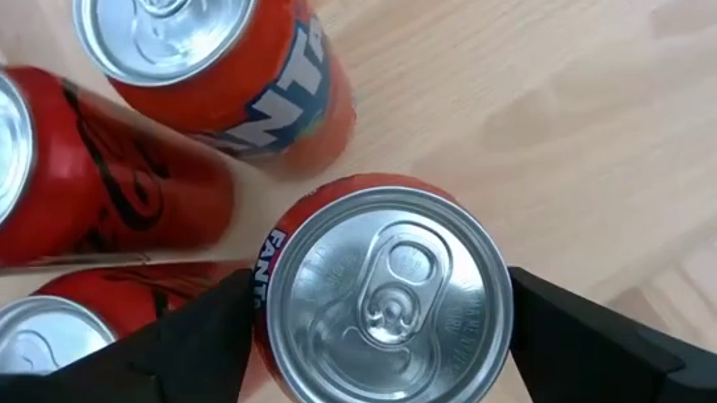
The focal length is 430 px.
* **the orange can @ column 379, row 307 z distance from camera (meters):** 0.089
* **real distance the orange can @ column 379, row 307 to the spot at column 36, row 235 (meters):** 0.101
* **depth to the spot at column 120, row 124 (meters):** 0.139
